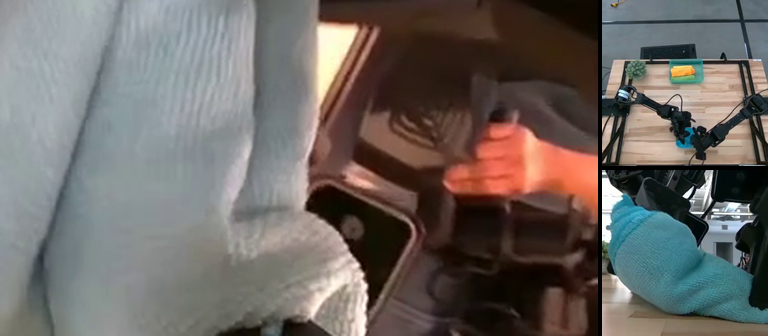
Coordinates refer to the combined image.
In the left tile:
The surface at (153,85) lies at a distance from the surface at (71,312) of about 0.04 m.
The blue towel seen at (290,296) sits 0.10 m from the camera.
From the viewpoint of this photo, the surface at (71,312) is 0.10 m away.
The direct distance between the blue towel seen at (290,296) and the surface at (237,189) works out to 0.02 m.
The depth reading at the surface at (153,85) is 0.10 m.
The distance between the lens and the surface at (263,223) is 0.10 m.
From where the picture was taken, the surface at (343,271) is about 0.10 m away.
